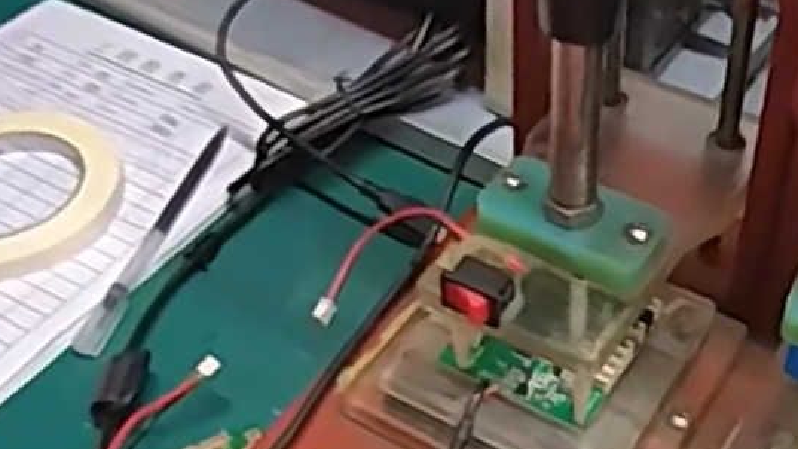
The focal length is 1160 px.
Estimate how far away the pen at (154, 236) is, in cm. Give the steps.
Opposite edges: (226, 133), (78, 356)
Physical size parallel to the image plane ≈ 13.5 cm
Apparent size = √((226 - 78)² + (356 - 133)²) = 268 px
Distance from the camera = focal length × physical size / apparent size = 1160 × 13.5 / 268 = 58.4 cm
